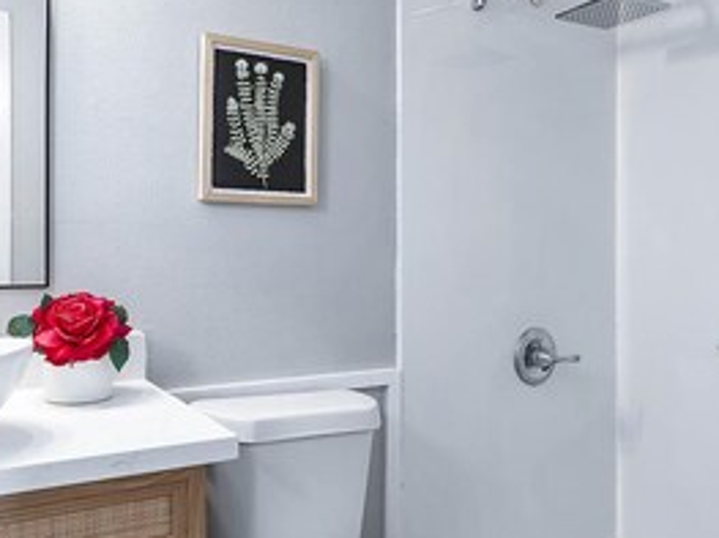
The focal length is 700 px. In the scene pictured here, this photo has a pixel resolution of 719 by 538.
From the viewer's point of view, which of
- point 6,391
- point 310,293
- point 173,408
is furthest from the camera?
point 310,293

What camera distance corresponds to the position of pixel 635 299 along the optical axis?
7.50ft

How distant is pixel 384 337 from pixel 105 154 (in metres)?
0.84

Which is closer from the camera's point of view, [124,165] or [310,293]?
[124,165]

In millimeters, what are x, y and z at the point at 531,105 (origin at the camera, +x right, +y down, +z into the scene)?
(482, -480, 2101)

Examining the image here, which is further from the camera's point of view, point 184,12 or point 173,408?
point 184,12

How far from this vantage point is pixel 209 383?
1560mm

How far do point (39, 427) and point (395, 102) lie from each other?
1209mm

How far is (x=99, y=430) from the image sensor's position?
3.37ft

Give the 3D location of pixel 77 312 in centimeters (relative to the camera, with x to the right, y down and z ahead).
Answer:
(-50, 8, 116)

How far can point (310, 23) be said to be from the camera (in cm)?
169

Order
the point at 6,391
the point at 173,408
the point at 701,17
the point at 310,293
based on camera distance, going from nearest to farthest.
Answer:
1. the point at 6,391
2. the point at 173,408
3. the point at 310,293
4. the point at 701,17

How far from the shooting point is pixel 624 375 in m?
2.33

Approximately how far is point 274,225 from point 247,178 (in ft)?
0.44

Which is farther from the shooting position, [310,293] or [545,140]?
[545,140]

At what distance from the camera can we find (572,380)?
2.22 meters

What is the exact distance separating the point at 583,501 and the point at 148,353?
57.9 inches

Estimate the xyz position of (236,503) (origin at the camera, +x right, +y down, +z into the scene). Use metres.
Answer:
(-0.25, 0.46, 1.36)

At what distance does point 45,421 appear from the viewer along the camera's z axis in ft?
3.47

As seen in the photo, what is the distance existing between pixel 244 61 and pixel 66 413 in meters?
0.88

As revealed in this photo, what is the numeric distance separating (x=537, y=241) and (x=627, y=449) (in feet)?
2.43

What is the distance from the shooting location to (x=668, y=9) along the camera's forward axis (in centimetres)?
216

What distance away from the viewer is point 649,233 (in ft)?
7.36
